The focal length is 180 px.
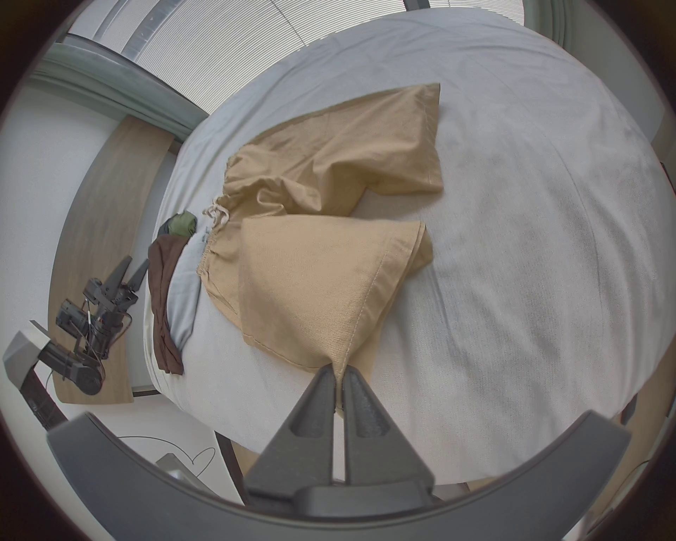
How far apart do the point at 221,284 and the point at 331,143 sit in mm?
298

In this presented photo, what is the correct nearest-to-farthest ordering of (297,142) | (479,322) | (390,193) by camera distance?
1. (479,322)
2. (390,193)
3. (297,142)

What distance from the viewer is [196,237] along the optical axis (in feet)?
1.22

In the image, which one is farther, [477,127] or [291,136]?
[291,136]

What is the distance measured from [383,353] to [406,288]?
0.237 feet

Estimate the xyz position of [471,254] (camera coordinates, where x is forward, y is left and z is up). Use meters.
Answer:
(0.158, -0.135, 0.017)

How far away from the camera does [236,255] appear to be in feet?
0.97

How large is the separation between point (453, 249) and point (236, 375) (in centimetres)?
37.1

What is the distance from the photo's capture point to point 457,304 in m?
0.16

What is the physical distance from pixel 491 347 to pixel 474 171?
0.620 ft

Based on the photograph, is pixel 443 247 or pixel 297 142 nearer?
pixel 443 247

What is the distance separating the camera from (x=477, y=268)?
0.505ft

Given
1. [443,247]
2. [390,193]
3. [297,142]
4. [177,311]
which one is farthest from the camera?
[177,311]

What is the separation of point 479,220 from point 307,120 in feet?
1.14

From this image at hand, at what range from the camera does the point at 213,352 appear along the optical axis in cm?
30.2

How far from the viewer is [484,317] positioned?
144 millimetres

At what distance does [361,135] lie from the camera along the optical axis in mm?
194

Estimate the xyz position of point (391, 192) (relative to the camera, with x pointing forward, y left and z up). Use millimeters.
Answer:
(201, -64, 93)

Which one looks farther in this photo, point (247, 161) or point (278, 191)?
point (247, 161)

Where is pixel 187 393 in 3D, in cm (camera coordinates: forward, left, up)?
(33.7, 39.4, -32.3)

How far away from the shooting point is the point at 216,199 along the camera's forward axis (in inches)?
13.08

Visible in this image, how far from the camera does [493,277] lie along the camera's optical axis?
0.14 m

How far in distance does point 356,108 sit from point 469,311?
335 mm
